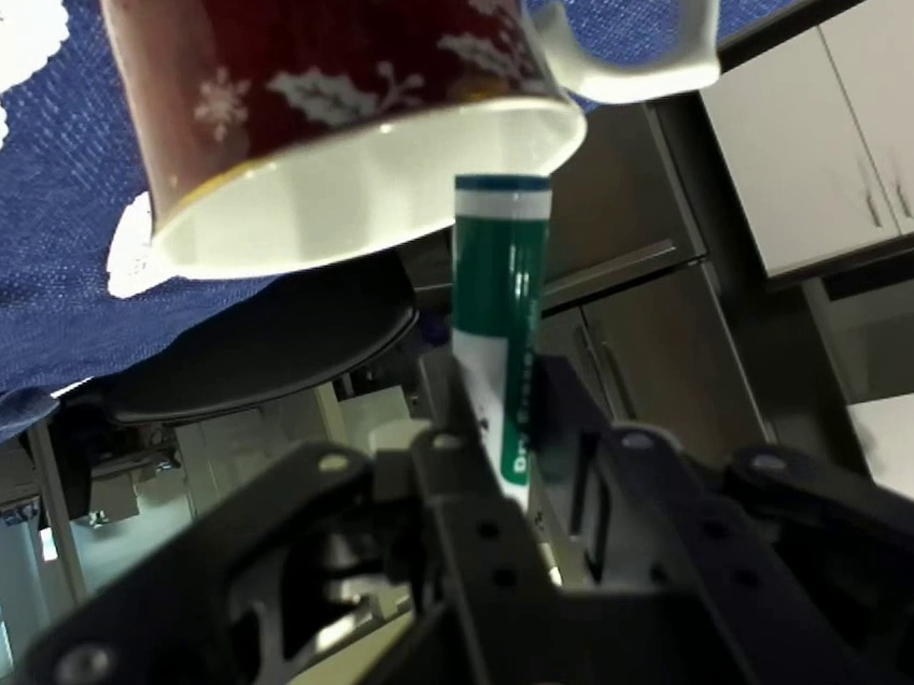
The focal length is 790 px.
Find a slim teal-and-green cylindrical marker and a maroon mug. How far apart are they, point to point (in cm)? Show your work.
Slim teal-and-green cylindrical marker: pixel (503, 199), depth: about 14.9 cm
Maroon mug: pixel (346, 75), depth: about 13.2 cm
Difference in the image plane: about 3.5 cm
Depth difference = 14.9 - 13.2 = 1.7 cm
Distance = sqrt(difference in the image plane^2 + depth difference^2) = sqrt(3.5^2 + 1.7^2) = 3.9 cm
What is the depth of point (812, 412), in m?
3.09
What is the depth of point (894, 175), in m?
2.72
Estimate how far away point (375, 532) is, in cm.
12.0
